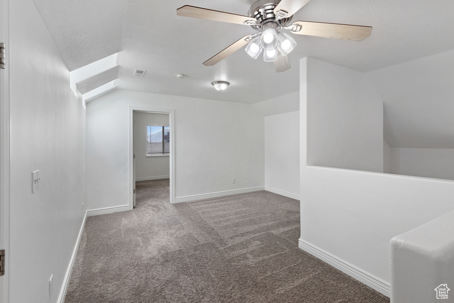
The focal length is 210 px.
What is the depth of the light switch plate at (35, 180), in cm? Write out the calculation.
Endpoints: (36, 170), (36, 191)
True span ≈ 11.7 cm
Span in pixels = 191 - 170 = 21 px
Depth = focal length * true span / span in pixels = 210 * 11.7 / 21 = 117.0 cm
